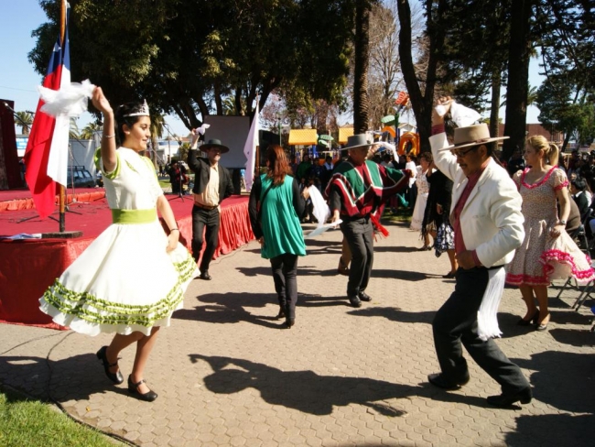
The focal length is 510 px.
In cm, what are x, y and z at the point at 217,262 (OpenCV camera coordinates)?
(-137, 67, 882)

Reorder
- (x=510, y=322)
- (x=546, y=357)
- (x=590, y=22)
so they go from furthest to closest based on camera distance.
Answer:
1. (x=590, y=22)
2. (x=510, y=322)
3. (x=546, y=357)

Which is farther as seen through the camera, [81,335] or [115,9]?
[115,9]

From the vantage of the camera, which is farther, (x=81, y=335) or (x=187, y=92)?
(x=187, y=92)

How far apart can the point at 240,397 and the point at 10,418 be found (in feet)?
4.90

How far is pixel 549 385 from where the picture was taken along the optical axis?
3.92 meters

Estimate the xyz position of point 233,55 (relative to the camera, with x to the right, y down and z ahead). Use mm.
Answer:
(-2145, -5662, 17328)

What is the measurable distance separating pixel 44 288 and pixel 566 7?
598 inches

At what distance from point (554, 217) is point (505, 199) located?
7.75 ft

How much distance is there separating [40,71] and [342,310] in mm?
18576

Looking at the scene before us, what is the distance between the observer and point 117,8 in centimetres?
1516

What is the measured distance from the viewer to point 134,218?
11.2ft

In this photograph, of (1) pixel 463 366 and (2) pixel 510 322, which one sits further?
(2) pixel 510 322

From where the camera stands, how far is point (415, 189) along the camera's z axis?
50.5 ft

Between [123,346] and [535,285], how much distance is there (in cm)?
388

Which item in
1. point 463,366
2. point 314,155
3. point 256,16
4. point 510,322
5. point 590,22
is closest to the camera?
point 463,366

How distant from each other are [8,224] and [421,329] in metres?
7.57

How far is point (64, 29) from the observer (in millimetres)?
5832

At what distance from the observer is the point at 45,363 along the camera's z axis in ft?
14.0

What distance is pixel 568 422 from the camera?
3357 mm

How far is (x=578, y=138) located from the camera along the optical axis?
2427 inches

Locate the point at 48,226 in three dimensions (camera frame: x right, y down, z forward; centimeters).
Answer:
(-420, 5, 870)

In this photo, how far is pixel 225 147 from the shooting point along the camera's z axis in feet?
25.0
